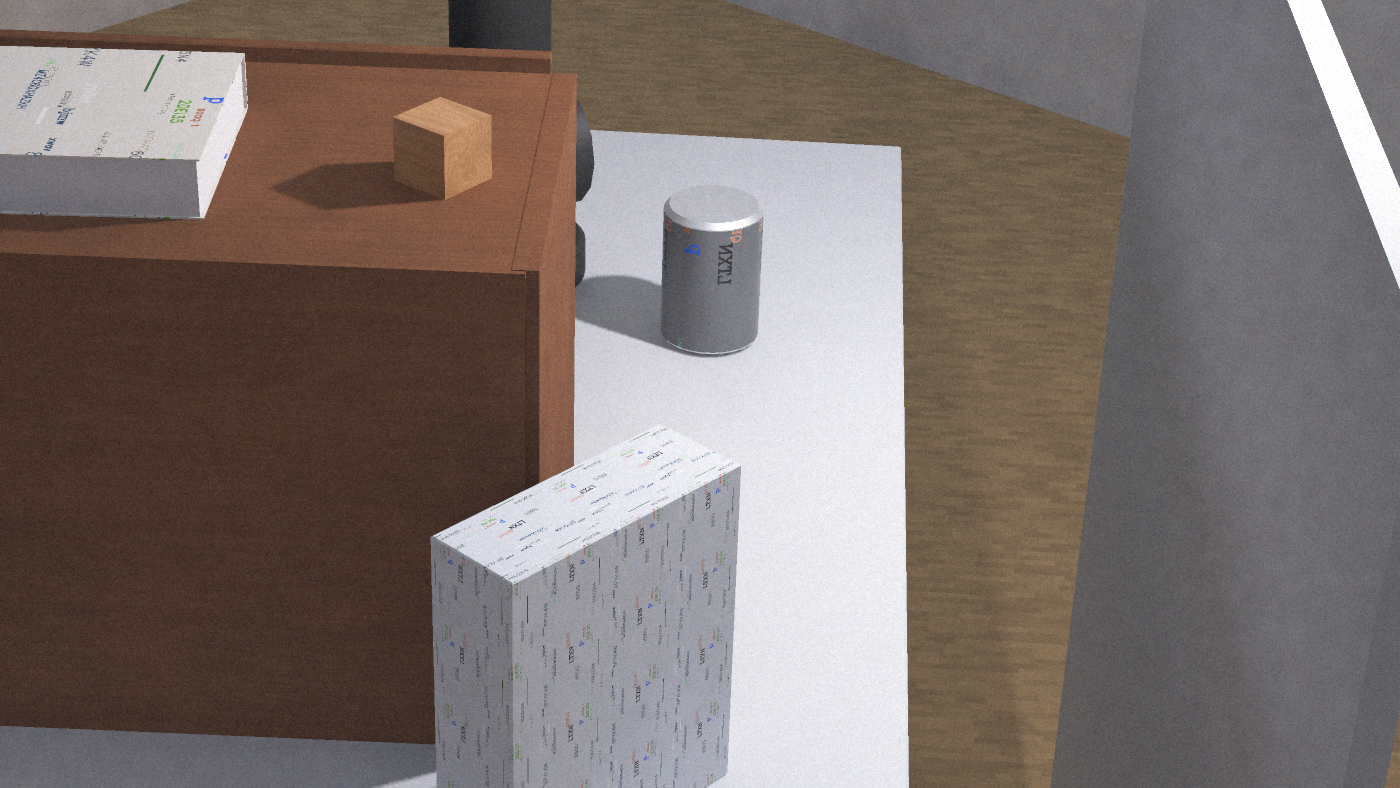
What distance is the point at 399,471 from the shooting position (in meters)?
1.40

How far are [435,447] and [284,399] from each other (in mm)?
85

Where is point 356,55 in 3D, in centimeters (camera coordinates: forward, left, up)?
(164.4, 22.1, 21.8)

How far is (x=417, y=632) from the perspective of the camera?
1448mm

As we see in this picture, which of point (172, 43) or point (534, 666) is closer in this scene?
point (534, 666)

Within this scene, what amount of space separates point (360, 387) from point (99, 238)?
15.9 cm

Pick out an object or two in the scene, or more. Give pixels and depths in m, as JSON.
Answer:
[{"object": "cube", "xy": [442, 147], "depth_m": 1.396}]

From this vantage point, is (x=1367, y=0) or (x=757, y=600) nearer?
(x=757, y=600)

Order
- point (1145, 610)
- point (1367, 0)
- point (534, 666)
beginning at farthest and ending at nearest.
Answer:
point (1367, 0), point (1145, 610), point (534, 666)

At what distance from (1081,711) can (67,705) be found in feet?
3.78

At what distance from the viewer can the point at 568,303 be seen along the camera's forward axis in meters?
1.59

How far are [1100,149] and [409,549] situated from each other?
10.633 feet

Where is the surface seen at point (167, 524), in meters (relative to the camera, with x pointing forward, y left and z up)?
(1.417, 0.296, -0.072)

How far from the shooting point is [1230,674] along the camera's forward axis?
158.6 centimetres

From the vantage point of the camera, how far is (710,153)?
223.4 cm

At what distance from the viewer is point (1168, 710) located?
1834 mm

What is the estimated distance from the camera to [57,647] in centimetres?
146.0

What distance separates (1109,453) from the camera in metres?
2.27
